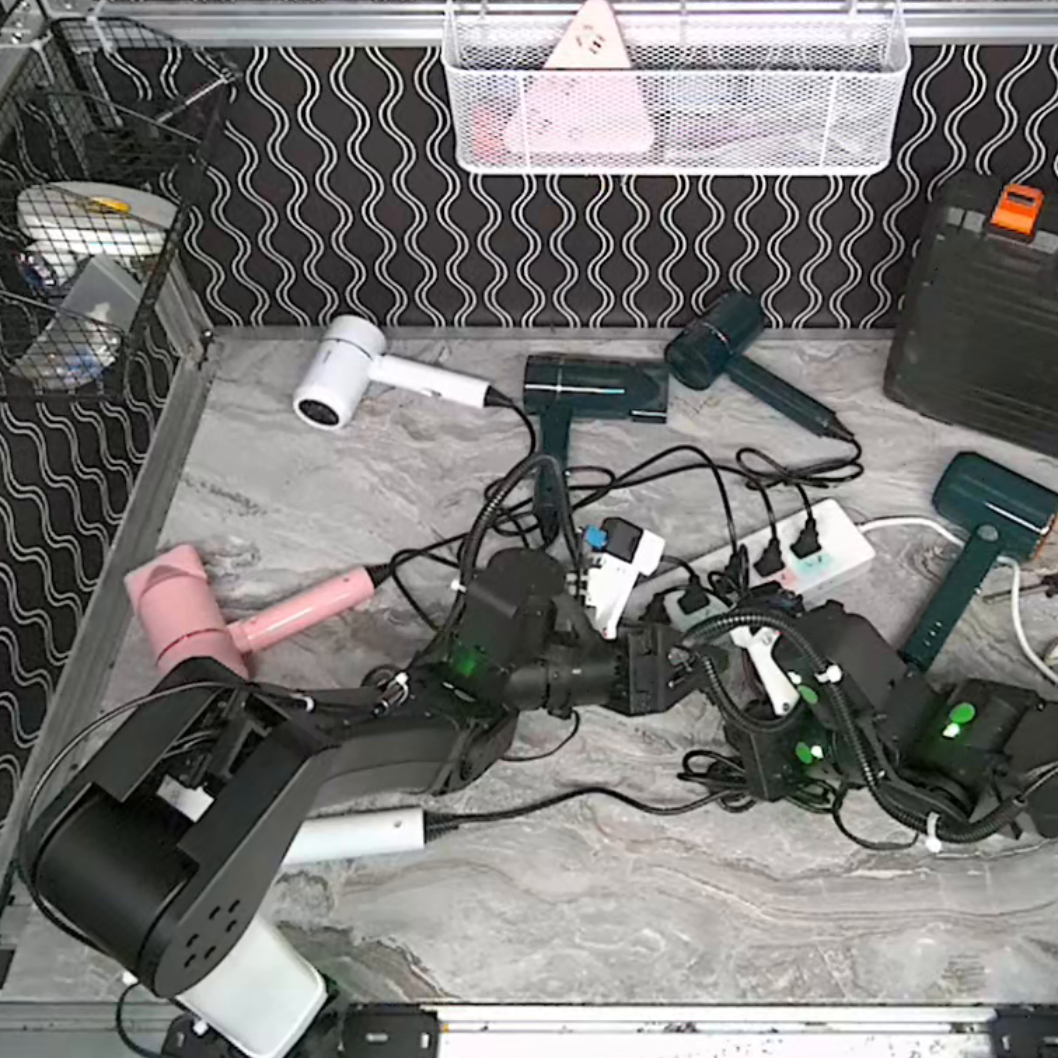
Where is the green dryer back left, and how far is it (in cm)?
(559, 387), 110.3 cm
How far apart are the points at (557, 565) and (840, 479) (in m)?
0.441
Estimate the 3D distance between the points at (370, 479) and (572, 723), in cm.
42.6
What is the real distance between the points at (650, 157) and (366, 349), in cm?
40.9
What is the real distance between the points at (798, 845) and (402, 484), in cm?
53.2
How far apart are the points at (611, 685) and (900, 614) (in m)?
0.346
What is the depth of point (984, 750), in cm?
59.6
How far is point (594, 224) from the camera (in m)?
1.164
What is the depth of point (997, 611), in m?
1.002
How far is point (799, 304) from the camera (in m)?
1.249
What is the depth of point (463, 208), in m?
1.145
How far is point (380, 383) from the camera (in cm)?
115.8
